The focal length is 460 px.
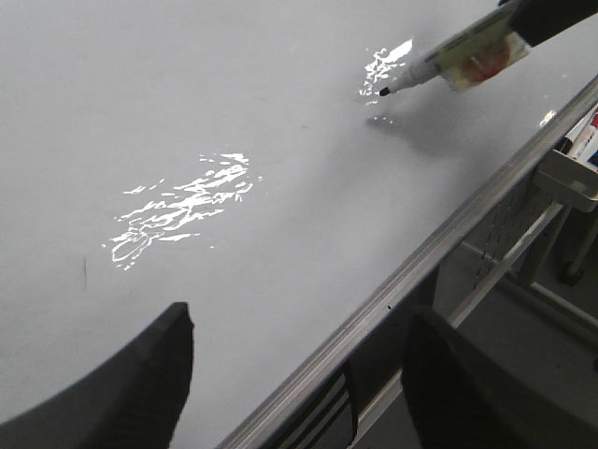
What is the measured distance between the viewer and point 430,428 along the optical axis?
3.75 inches

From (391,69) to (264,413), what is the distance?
0.795 ft

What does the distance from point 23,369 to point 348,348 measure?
183 millimetres

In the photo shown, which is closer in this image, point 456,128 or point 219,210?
point 219,210

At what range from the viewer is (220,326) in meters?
0.27

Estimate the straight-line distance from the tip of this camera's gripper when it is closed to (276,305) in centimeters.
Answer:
17.1

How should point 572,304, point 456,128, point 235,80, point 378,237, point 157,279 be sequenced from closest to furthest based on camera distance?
1. point 157,279
2. point 235,80
3. point 378,237
4. point 456,128
5. point 572,304

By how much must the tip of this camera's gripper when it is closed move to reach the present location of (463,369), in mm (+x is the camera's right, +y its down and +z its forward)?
(30, -4, -33)

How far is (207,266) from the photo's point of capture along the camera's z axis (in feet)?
0.87

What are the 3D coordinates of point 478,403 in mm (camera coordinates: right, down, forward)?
(28, 31, 74)

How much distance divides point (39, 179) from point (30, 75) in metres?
0.05

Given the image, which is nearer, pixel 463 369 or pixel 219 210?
pixel 463 369

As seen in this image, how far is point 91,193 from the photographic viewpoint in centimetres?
23.6

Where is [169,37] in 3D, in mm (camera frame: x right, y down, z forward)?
(-71, -92, 255)

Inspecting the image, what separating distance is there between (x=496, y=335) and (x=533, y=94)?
2.875 feet

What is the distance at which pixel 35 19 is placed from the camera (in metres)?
0.23

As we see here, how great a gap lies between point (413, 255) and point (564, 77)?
0.23 meters

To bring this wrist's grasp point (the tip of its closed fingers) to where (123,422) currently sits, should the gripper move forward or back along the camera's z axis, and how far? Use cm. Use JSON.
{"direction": "back", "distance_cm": 4.6}

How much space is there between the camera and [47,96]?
228mm

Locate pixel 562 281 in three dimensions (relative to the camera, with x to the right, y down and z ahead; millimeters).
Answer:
(699, 200, 1235)

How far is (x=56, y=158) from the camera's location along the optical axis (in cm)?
22.9

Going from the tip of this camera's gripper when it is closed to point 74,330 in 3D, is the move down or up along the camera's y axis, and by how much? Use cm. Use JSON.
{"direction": "down", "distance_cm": 2.9}

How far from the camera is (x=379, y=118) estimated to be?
324 millimetres

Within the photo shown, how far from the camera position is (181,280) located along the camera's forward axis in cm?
25.8

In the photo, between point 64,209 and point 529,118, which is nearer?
point 64,209

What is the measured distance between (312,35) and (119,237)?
17.2cm

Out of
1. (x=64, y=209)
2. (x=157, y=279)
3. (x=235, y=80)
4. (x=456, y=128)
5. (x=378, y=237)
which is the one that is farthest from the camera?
(x=456, y=128)
